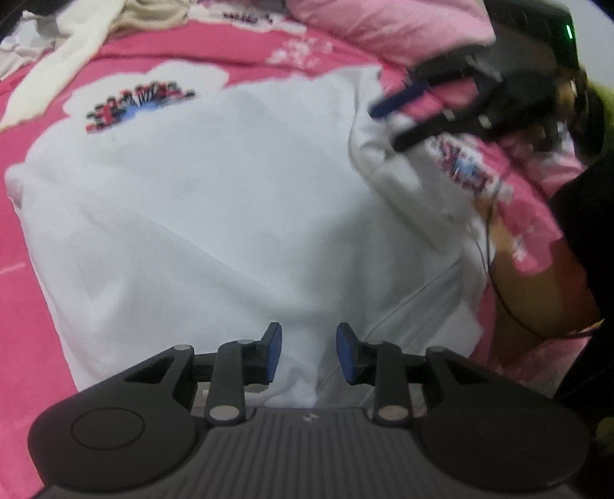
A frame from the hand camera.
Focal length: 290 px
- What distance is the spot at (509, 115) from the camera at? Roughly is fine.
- Approximately 15 cm.
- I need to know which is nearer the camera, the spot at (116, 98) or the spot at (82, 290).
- The spot at (82, 290).
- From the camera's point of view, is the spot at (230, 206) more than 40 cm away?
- Nope.
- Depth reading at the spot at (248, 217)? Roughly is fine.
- Approximately 20 cm.
